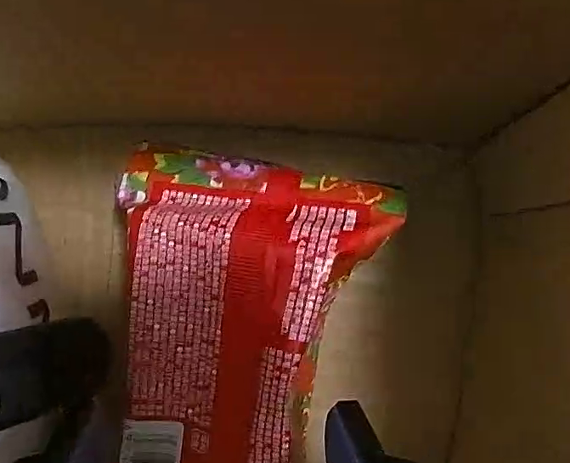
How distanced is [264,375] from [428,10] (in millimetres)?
93

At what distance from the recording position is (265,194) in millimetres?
145

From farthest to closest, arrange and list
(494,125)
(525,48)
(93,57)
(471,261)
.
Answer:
(471,261), (494,125), (93,57), (525,48)

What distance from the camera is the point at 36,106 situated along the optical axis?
0.481 feet

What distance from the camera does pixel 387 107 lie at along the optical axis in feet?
0.441

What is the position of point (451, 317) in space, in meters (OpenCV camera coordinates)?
(0.054, 0.026, 0.161)

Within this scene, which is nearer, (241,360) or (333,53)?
(333,53)

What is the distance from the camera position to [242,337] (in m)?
0.132

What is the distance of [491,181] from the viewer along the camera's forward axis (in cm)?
14.9

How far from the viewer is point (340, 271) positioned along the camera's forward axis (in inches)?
5.27

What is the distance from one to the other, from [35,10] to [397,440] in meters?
0.159

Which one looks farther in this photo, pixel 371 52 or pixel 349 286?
pixel 349 286

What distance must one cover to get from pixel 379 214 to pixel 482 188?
0.041 metres

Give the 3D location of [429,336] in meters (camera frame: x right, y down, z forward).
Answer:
(0.047, 0.033, 0.161)

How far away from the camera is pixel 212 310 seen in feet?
0.438

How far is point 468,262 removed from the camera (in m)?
0.161

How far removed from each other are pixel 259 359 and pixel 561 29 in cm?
10.2

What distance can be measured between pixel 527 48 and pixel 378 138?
7.4 centimetres

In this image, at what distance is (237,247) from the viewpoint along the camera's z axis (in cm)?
13.4

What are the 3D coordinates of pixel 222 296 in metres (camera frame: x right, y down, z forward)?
(-0.016, 0.017, 0.133)

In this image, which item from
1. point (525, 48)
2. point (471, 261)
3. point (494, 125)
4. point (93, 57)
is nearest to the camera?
point (525, 48)

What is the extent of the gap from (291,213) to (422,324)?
0.191 ft

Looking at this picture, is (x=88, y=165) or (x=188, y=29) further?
(x=88, y=165)
